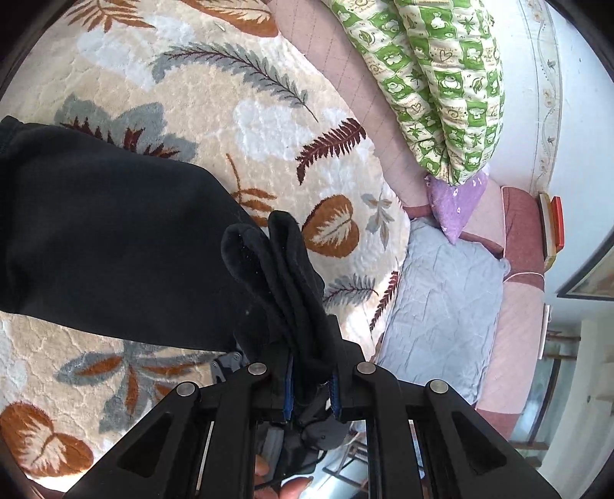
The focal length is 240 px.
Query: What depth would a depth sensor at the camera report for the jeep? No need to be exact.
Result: This photo doesn't show any jeep.
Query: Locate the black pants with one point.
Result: column 115, row 246
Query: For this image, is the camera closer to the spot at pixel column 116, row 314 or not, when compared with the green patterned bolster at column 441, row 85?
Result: yep
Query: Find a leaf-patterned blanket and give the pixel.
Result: column 230, row 96
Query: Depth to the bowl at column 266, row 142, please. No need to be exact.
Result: I can't answer that: there isn't a bowl in the photo.
